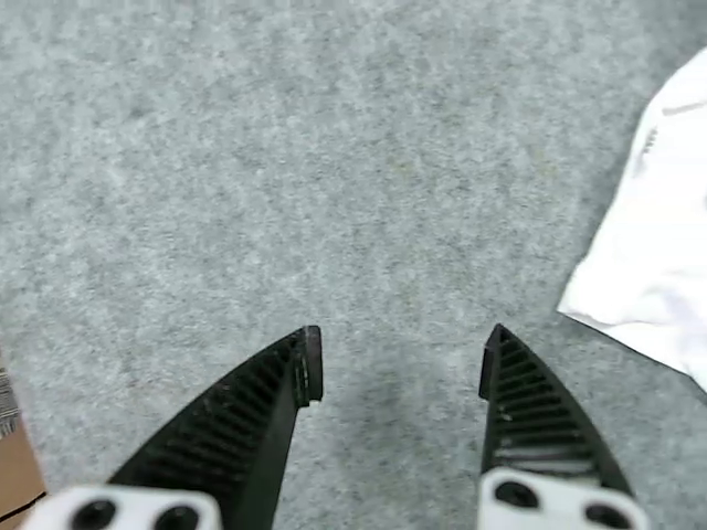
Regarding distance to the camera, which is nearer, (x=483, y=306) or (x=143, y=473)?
(x=143, y=473)

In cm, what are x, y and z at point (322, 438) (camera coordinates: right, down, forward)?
(-0.7, 6.4, 17.9)

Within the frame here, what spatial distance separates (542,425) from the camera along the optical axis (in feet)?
0.30

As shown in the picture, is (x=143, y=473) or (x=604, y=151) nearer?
(x=143, y=473)

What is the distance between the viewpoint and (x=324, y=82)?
173 mm

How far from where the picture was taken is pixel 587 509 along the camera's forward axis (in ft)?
0.23

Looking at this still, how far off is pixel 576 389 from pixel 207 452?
138 mm

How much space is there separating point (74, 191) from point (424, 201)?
0.402ft

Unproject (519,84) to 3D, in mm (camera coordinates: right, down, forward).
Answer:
(61, -60, 171)

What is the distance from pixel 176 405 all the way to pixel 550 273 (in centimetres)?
14.0

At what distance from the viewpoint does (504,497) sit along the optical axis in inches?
2.95

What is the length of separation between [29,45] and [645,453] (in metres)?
0.26

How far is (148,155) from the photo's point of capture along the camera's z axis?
17.5 centimetres

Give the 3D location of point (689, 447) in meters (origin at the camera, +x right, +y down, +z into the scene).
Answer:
(0.123, 0.066, 0.176)

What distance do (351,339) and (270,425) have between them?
0.08 m

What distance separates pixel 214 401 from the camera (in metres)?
0.10

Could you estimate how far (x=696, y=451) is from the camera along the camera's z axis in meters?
0.18

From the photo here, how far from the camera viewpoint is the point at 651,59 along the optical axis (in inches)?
6.68

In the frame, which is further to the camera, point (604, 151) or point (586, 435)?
point (604, 151)

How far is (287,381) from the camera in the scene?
11.2 centimetres
